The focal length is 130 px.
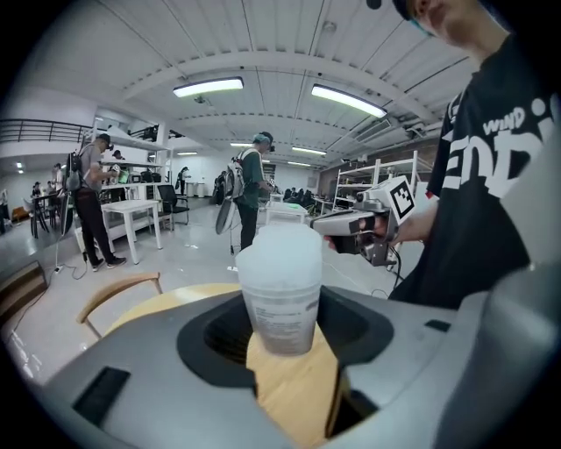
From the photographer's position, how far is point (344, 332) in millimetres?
60

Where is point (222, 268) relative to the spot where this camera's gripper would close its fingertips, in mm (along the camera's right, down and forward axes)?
(-814, 535, 1499)

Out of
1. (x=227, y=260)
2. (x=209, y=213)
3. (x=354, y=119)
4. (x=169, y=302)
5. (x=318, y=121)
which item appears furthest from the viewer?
(x=209, y=213)

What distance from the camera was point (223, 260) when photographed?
1787 mm

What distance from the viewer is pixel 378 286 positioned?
154.4cm

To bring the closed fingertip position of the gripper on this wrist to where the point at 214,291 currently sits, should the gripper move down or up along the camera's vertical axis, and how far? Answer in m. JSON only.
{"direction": "down", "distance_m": 0.167}

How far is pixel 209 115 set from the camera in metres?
2.674

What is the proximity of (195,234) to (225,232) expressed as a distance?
25.69 inches

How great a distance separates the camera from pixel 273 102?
2232 millimetres

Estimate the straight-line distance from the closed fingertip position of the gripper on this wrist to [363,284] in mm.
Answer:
2009

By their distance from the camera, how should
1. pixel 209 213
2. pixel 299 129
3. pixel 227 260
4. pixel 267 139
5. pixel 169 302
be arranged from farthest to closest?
pixel 209 213 > pixel 299 129 > pixel 227 260 > pixel 267 139 > pixel 169 302

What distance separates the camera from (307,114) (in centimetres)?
261.2

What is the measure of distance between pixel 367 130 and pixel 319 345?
376.4 centimetres

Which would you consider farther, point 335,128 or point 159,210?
point 335,128

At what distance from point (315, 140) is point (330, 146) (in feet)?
2.072

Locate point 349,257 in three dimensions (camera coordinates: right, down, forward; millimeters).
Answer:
(1272, 641, 2365)

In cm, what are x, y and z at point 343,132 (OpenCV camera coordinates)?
(163.6, -250.6, 302.4)

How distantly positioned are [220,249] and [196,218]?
2.072 m

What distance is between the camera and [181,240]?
2.082 meters

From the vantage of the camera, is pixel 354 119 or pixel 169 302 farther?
pixel 354 119

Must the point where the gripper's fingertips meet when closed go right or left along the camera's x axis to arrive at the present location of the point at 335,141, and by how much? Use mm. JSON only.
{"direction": "right", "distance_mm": 1748}

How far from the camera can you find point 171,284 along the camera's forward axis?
112.2cm

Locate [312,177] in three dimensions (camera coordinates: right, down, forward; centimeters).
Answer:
(127.3, -204.3, 553.6)

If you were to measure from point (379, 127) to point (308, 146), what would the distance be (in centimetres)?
310.5

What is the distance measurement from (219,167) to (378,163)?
5.393m

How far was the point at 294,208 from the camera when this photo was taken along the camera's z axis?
6.711 feet

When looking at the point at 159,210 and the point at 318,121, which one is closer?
the point at 159,210
